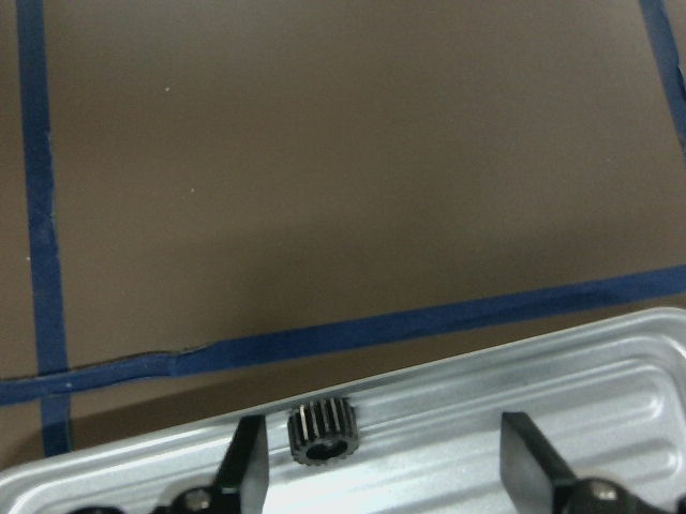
the depth at the surface at (143, 111)? (in cm) Round it. Format: JSON
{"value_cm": 19}
what is distance of the surface at (79, 349) to the camera
(in cm) Round it. Format: JSON
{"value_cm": 17}
Let me know the depth of the surface at (128, 185). (in cm) Round it. Format: JSON
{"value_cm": 18}
Does the gap between the lens and the surface at (385, 245) exceed 41 centimeters? Format: JSON
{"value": false}
distance from camera to the surface at (5, 281)? (in cm) Round it. Format: JSON
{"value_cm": 18}
Roughly how far is the surface at (79, 349) from the surface at (56, 66) in the actual scene? (in cm) Round it. Format: JSON
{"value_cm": 11}
